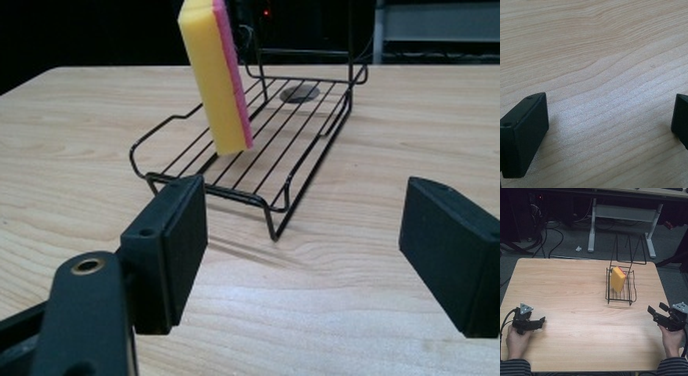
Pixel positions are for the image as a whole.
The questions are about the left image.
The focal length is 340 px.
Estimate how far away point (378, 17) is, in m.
1.456
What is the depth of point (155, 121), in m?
0.427
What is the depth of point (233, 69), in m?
0.240
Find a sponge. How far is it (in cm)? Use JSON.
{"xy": [216, 74], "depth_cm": 23.7}
